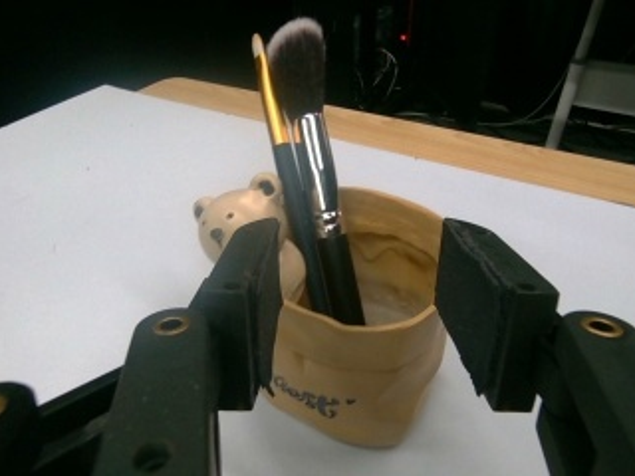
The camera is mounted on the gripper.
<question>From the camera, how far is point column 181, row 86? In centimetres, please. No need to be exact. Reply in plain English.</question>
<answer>Seen from the camera, point column 181, row 86 lies at a depth of 56cm.</answer>
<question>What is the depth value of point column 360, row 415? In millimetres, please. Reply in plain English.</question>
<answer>Point column 360, row 415 has a depth from the camera of 148mm.</answer>
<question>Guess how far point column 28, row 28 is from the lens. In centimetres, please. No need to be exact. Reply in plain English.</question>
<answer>Measured from the camera, point column 28, row 28 is 103cm away.</answer>
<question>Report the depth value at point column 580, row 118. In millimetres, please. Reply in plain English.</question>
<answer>Point column 580, row 118 has a depth from the camera of 1742mm.</answer>
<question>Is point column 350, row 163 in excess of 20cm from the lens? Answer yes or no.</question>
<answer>Yes</answer>
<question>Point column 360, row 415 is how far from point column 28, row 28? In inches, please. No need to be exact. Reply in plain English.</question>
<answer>As the crow flies, point column 28, row 28 to point column 360, row 415 is 49in.</answer>
